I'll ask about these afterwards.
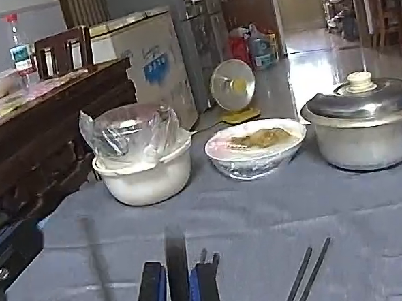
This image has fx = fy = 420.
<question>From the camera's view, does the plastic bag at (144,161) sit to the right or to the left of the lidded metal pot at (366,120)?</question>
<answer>left</answer>
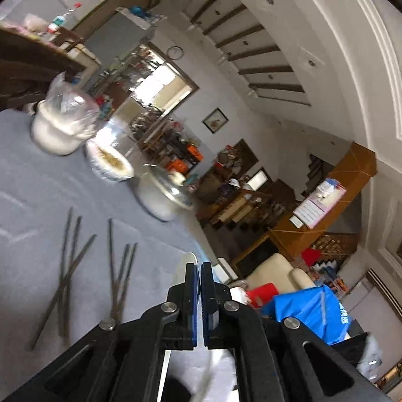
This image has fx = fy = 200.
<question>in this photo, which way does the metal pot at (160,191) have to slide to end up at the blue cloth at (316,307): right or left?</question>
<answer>right</answer>
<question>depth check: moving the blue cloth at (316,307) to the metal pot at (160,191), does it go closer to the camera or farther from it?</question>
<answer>closer</answer>
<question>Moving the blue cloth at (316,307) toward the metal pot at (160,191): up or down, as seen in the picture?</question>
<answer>up</answer>
